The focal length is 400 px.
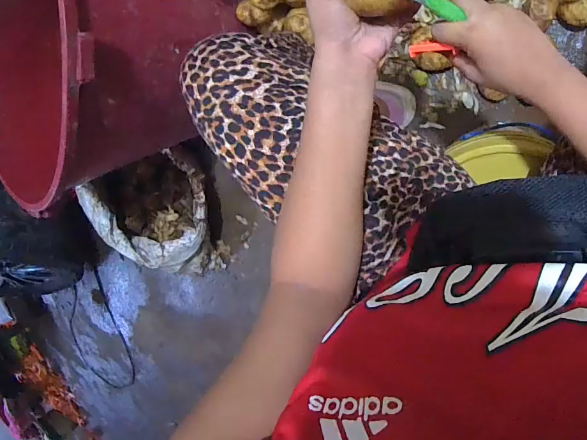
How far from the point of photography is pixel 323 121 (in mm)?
317

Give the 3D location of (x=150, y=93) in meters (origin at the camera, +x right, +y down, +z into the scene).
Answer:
(-0.219, -0.175, 0.536)

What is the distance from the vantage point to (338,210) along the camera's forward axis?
1.082ft

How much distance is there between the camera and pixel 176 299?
122.4 centimetres

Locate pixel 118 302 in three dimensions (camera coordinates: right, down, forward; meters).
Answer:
(-0.680, 0.329, 1.390)

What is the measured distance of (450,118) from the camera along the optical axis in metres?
0.712

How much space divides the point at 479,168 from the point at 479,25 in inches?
8.21

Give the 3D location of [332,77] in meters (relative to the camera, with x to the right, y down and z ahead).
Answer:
(0.029, -0.115, 0.305)

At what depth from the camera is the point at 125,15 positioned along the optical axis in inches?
17.99

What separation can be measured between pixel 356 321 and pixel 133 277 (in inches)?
48.29

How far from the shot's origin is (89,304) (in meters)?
1.515

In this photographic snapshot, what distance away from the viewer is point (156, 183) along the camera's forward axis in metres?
0.973

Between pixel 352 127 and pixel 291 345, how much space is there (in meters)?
0.179

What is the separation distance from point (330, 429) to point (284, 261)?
181mm

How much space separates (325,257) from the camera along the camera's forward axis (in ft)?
1.107

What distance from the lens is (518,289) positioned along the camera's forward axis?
0.705 feet
